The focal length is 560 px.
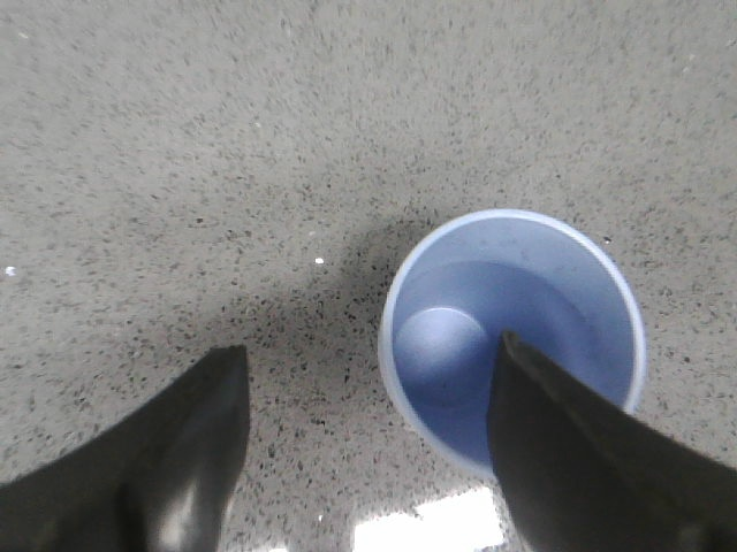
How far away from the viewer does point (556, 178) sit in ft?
0.972

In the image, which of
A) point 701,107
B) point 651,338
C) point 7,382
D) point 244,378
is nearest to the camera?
point 244,378

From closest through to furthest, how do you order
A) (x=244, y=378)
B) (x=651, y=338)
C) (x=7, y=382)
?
(x=244, y=378)
(x=7, y=382)
(x=651, y=338)

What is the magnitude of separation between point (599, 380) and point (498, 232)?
56 mm

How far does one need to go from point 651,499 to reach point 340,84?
26.8cm

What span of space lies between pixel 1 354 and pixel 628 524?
26.9 cm

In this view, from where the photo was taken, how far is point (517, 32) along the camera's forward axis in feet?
1.045

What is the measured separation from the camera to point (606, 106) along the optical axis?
1.017 feet

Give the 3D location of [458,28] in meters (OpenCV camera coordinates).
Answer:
(0.050, -0.124, 0.317)

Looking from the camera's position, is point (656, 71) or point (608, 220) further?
point (656, 71)

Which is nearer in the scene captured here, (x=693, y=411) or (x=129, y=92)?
(x=693, y=411)

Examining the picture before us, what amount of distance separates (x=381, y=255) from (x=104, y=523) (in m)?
0.219

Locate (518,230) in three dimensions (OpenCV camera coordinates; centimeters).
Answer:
(4.8, -0.6, 18.4)

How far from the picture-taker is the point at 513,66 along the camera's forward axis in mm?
313

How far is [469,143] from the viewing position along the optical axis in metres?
0.298

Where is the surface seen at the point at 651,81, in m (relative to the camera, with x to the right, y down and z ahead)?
(0.157, -0.094, 0.316)

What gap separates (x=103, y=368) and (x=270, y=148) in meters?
0.130

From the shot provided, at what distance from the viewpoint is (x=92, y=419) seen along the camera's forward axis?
25.0cm

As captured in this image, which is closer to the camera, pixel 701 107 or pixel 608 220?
pixel 608 220

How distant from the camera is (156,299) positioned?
26.5 cm

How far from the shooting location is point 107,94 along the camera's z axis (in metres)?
0.290

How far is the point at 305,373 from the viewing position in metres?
0.262
